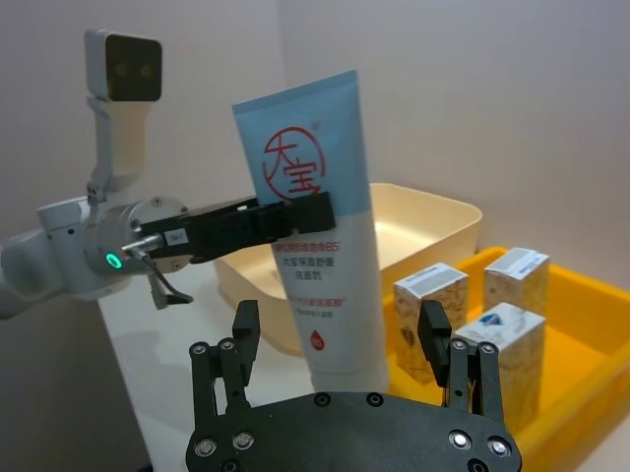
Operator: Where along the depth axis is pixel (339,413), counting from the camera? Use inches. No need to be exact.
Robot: 5 inches
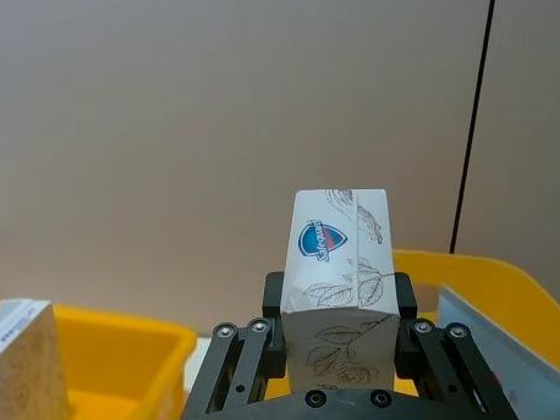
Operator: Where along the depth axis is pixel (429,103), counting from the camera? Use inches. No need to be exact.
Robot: 16 inches
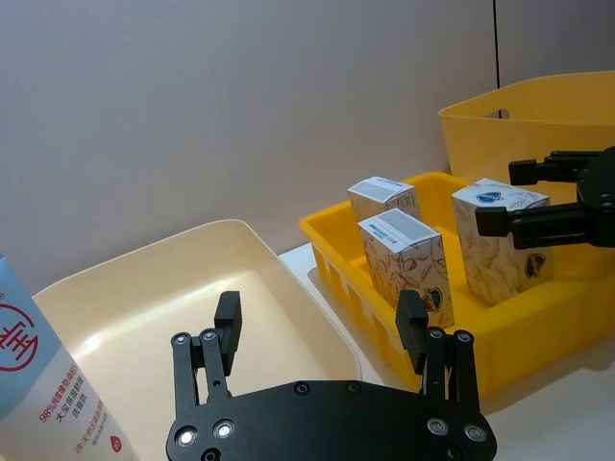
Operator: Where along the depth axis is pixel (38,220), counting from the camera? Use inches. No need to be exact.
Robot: 16 inches
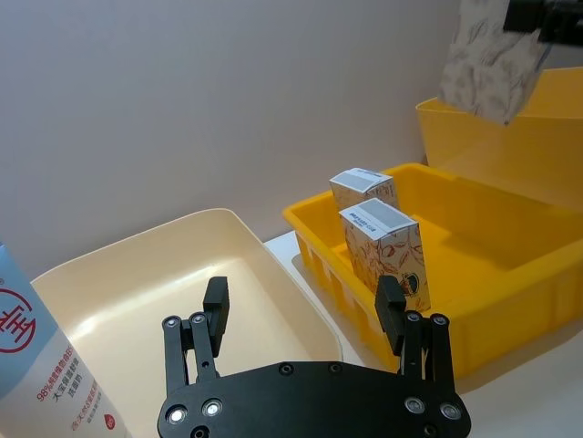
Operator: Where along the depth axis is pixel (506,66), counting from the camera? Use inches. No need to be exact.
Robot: 10 inches
